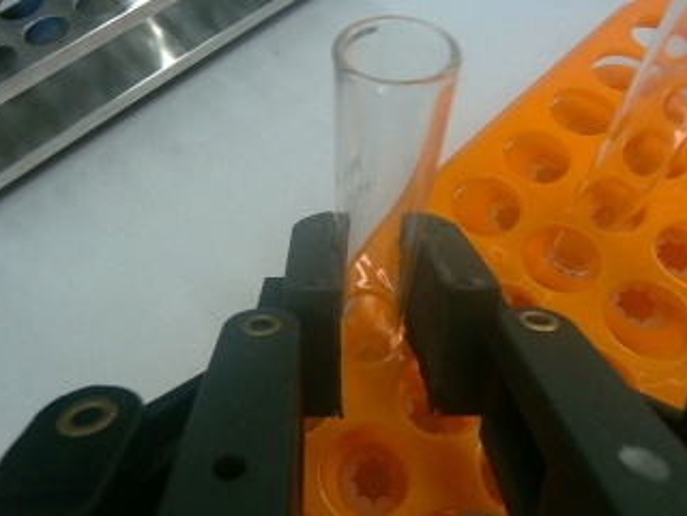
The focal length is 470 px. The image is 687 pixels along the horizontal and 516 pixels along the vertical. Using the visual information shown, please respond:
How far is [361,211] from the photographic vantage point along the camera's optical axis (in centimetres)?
7.8

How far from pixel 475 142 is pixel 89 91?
165 millimetres

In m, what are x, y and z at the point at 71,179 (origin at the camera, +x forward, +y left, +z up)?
(0.198, 0.117, 0.034)

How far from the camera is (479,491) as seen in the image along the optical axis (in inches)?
3.63

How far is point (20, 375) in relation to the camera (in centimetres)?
15.9

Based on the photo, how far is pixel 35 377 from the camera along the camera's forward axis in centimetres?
15.9

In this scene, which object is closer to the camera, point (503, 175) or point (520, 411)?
point (520, 411)

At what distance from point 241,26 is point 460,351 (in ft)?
0.678

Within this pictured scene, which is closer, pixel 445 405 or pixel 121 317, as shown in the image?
pixel 445 405

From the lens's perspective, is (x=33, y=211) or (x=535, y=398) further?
(x=33, y=211)

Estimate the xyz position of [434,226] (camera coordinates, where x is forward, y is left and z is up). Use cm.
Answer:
(9.3, -1.8, 0.6)

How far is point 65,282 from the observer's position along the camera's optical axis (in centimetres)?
17.5

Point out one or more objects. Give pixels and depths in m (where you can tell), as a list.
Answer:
- clear glass test tube (389, 130)
- orange rack (636, 312): 0.108 m
- leaning tube (658, 97): 0.087 m

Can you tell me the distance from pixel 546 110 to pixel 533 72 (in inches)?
3.47

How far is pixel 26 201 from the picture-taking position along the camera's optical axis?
0.194 metres

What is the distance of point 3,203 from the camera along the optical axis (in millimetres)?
194

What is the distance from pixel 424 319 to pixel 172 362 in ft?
0.350

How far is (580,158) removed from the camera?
0.419ft
